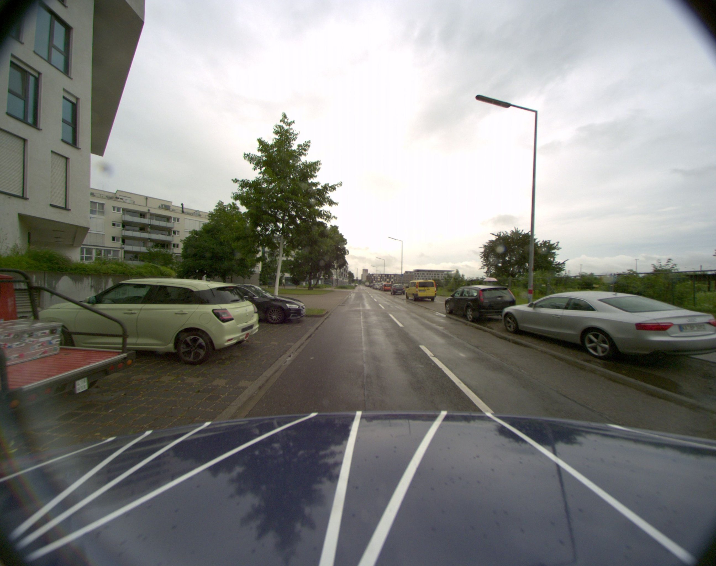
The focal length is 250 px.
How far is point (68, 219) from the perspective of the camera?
440 inches

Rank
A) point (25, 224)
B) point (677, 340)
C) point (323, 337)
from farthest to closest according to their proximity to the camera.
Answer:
point (25, 224) > point (323, 337) > point (677, 340)

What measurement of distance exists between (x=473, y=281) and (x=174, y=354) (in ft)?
147

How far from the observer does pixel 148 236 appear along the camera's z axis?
48547 millimetres

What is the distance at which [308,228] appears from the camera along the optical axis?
511 inches

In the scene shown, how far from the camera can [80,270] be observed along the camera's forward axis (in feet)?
29.6

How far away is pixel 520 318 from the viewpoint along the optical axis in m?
7.60

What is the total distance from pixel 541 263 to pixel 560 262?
6127mm

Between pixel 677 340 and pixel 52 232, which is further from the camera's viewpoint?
pixel 52 232

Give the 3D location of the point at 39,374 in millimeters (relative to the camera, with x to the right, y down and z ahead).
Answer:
(-3762, 1036, 2960)

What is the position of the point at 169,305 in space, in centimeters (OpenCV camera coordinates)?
(-338, 34, 448)

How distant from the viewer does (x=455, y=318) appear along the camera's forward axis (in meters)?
12.3

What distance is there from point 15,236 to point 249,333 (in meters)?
11.7

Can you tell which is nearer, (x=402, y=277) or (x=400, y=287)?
(x=400, y=287)

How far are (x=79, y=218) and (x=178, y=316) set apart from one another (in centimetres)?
1264

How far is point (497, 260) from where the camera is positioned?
4867 cm

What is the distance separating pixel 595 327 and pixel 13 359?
9.22m

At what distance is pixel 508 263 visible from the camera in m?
43.8

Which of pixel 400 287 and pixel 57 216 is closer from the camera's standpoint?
pixel 57 216

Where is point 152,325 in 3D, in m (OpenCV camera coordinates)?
(-3.60, 0.68, 4.37)

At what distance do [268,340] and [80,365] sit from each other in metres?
4.01

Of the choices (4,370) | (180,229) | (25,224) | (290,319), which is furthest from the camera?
(180,229)

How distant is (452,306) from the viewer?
41.7 ft
